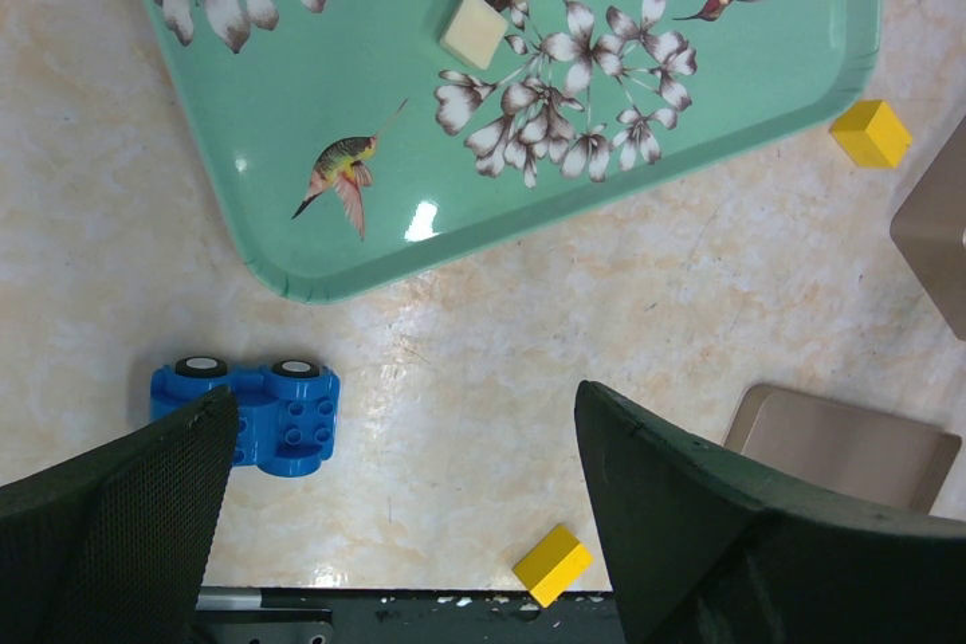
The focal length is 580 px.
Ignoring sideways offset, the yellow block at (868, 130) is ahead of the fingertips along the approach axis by 281 mm.
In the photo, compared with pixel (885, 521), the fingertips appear higher.
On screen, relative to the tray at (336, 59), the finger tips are lower.
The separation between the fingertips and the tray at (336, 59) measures 202 mm.
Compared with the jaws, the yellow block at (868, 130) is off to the right.
